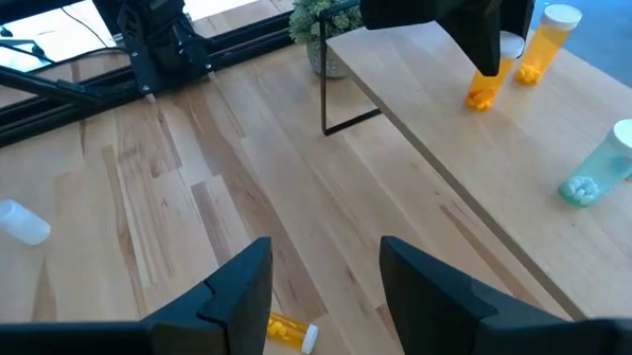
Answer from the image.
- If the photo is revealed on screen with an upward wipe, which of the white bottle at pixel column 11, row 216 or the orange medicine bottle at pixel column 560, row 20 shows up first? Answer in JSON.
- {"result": "the white bottle"}
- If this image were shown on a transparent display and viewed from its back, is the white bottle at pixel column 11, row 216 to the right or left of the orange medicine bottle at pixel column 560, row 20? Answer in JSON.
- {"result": "right"}
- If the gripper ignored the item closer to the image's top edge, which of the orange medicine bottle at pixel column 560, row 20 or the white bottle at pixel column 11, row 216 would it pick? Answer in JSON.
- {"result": "the white bottle"}
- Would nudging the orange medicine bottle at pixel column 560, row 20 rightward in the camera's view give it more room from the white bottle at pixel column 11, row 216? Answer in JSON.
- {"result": "yes"}
